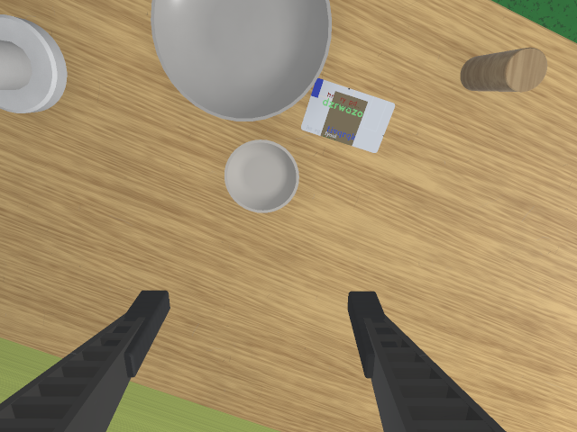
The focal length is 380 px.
Measure the straight-line distance from the bowl at pixel 261,175 to the cylinder at pixel 505,71. Report lengths in centimetres. Format: JSON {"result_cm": 24.1}
The bowl at pixel 261,175 — depth in centimetres? Format: JSON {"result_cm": 41.4}
How far are the spot at 524,301 and the card at pixel 347,115 from each other in centimetres? Format: JSON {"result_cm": 31.5}
At what distance from the camera does the cylinder at pixel 505,71 appear in centimetres? Format: JSON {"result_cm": 29.9}
How far would I have to move to get from the spot at 447,250 to the spot at 89,184 in a straight line in centimetres? Format: JSON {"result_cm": 41.5}
I want the one farther from the camera, the spot at 426,136 or the spot at 260,317. Format: JSON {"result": "spot at 260,317"}
